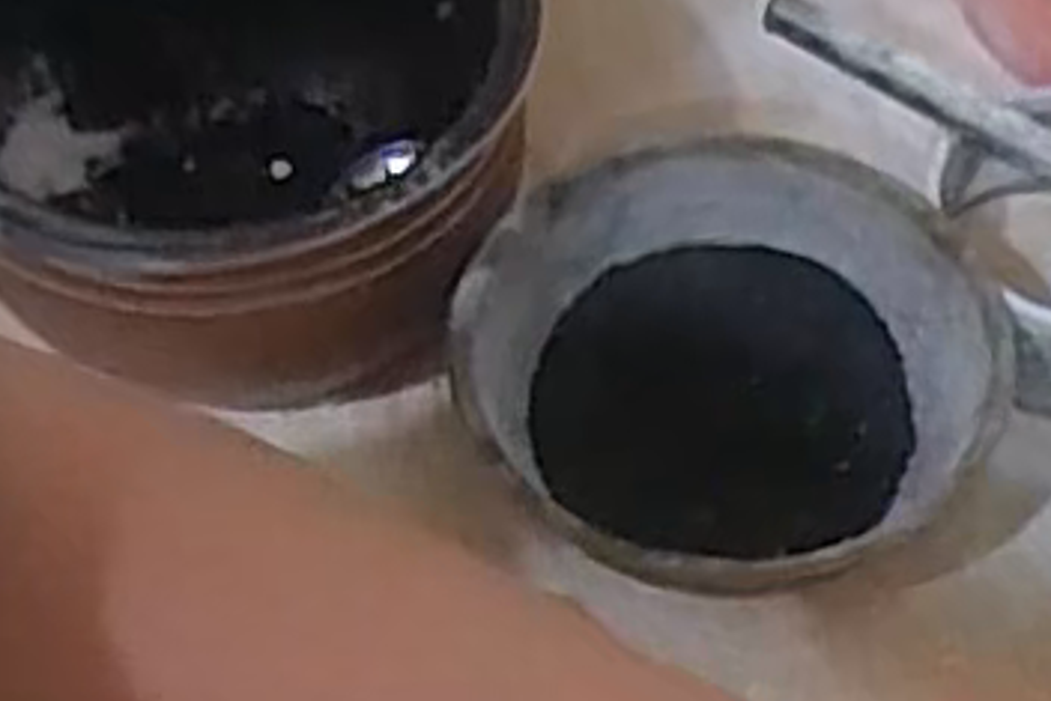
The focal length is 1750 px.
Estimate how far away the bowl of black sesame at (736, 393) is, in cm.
64.0
